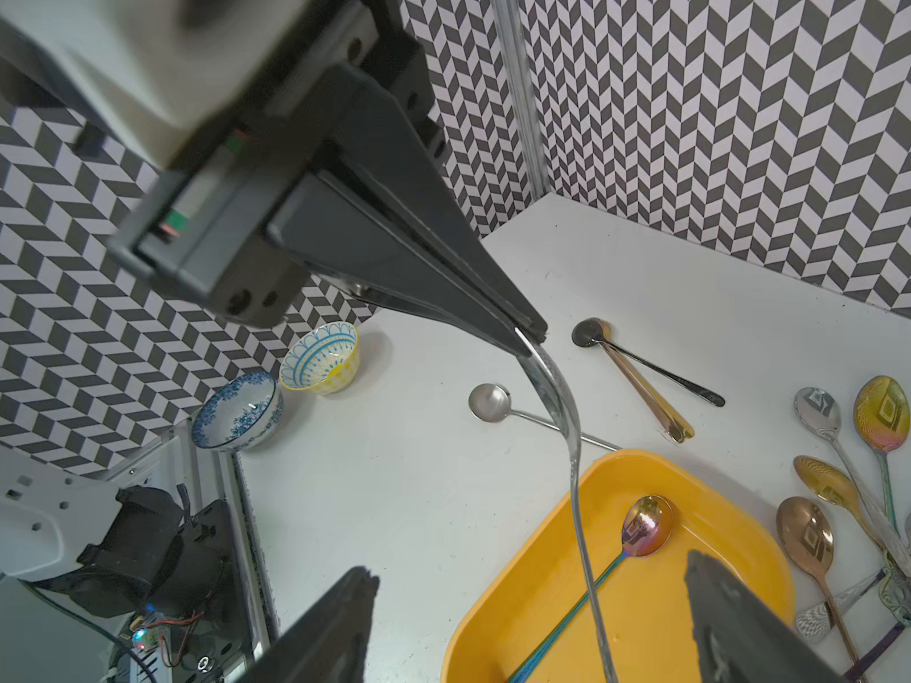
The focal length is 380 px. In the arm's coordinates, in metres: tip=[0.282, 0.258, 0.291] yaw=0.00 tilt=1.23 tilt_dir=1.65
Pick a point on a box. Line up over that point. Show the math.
Box: at (660, 621)
Where the gripper would land: below the picture
Gap right in the picture ≈ 0.065 m
Gap up in the picture ≈ 0.040 m
Picture right, in the arm's axes = (cos(yaw), sin(yaw)) = (cos(0.00), sin(0.00)) = (1.000, 0.000)
Picture up, in the arm's axes = (-sin(yaw), cos(yaw)) = (0.000, 1.000)
Move = gap right × picture right + gap up × picture up = 0.065 × (1.000, 0.000) + 0.040 × (0.000, 1.000) = (0.065, 0.040) m
Target = tip + move = (0.282, 0.258) + (0.065, 0.040) = (0.347, 0.298) m
Distance to move = √(0.065² + 0.040²) = 0.076 m
Lined up already (within 0.02 m)? 0.076 ≥ 0.02, so no
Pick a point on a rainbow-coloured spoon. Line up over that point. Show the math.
Rainbow-coloured spoon: at (645, 524)
Where the gripper would land: below the picture
Gap right in the picture ≈ 0.067 m
Gap up in the picture ≈ 0.104 m
Picture right, in the arm's axes = (cos(yaw), sin(yaw)) = (cos(0.00), sin(0.00)) = (1.000, 0.000)
Picture up, in the arm's axes = (-sin(yaw), cos(yaw)) = (0.000, 1.000)
Move = gap right × picture right + gap up × picture up = 0.067 × (1.000, 0.000) + 0.104 × (0.000, 1.000) = (0.067, 0.104) m
Target = tip + move = (0.282, 0.258) + (0.067, 0.104) = (0.349, 0.362) m
Distance to move = √(0.067² + 0.104²) = 0.124 m
Lined up already (within 0.02 m)? 0.124 ≥ 0.02, so no
